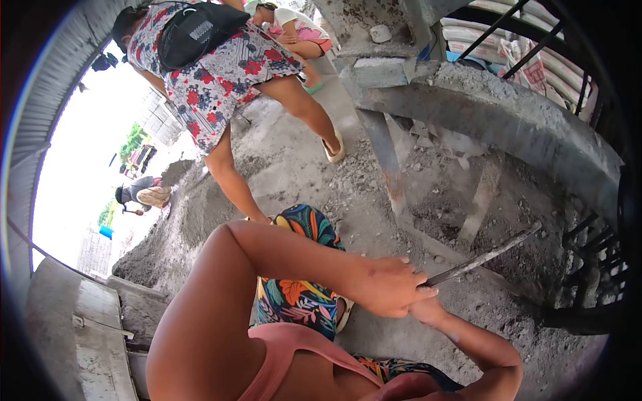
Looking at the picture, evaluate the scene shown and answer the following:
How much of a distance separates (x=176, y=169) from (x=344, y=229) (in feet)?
3.600

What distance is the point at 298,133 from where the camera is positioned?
119.1 centimetres

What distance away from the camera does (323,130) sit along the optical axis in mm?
747

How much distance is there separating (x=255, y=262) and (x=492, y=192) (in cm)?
55.0

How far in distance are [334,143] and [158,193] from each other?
1942 millimetres

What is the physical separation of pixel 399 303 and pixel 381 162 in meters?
0.272

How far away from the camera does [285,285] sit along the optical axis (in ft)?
1.103

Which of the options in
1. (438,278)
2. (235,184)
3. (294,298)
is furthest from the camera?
(235,184)

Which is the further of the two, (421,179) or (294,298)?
(421,179)

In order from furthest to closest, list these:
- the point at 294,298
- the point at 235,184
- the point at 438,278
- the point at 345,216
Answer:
the point at 345,216 > the point at 235,184 > the point at 294,298 > the point at 438,278

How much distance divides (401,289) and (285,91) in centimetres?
57.3

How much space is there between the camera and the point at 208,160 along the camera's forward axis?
60.0cm

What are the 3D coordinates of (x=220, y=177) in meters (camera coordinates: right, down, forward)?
(-0.350, -0.122, 0.657)

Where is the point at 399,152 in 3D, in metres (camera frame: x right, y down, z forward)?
(0.221, -0.166, 0.523)

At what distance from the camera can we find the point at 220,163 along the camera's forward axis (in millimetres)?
621

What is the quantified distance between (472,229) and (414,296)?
0.380 m

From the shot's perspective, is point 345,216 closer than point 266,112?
Yes

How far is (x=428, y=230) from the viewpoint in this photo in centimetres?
59.2

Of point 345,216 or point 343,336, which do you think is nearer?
point 343,336

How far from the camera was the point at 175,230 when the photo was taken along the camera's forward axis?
153.0 centimetres

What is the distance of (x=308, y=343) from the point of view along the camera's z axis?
9.59 inches

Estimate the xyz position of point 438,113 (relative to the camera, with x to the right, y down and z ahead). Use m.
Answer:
(0.132, -0.111, 0.183)

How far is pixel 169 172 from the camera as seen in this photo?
1.077 metres
